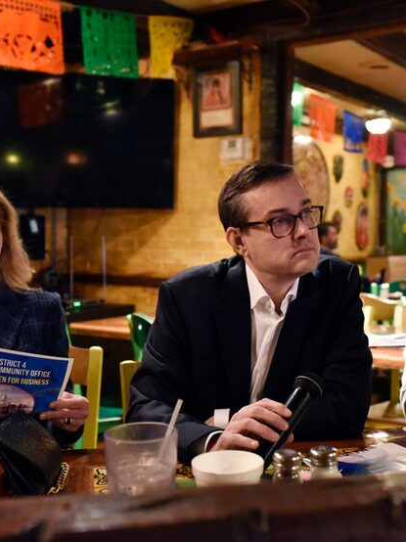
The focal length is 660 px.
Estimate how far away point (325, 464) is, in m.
1.15
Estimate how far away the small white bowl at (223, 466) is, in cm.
99.5
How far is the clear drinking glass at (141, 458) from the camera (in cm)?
97.2
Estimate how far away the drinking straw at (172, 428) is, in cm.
99.1
